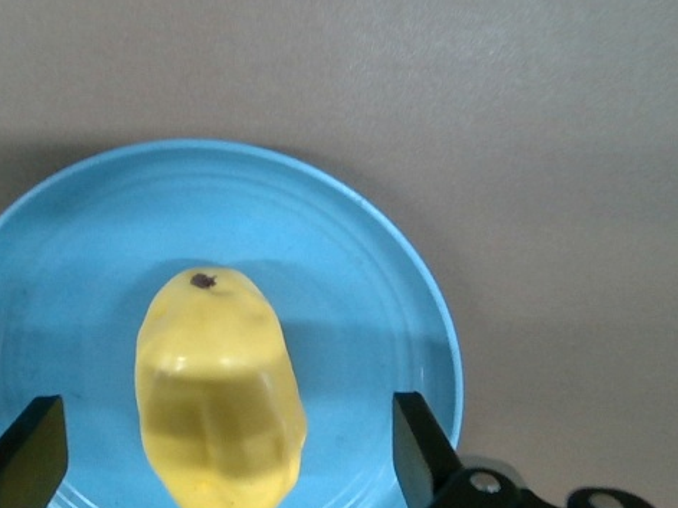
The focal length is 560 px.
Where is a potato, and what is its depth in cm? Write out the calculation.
Pixel: (219, 397)
Edges: (140, 418), (295, 380)
Span in the image = sqrt((295 - 140)^2 + (418 - 380)^2) = 160 px
Physical span ≈ 5.0 cm
Depth = focal length * physical span / span in the image = 560 * 5.0 / 160 = 17.5 cm
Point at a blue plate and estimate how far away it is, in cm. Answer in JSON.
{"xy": [64, 278], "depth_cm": 21.5}
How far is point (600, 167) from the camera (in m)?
0.213
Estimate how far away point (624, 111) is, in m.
0.209
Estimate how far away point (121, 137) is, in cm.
21.4
